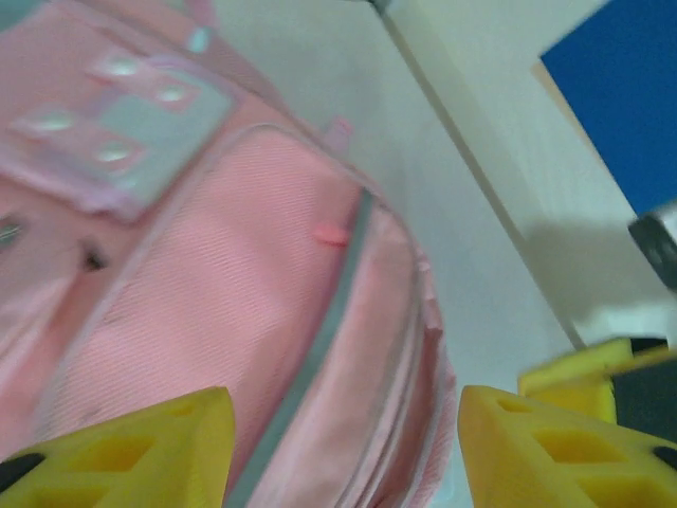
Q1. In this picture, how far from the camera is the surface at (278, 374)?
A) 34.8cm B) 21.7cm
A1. B

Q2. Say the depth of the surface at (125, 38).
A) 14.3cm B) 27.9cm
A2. B

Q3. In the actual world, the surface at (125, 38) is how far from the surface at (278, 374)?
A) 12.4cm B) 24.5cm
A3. B

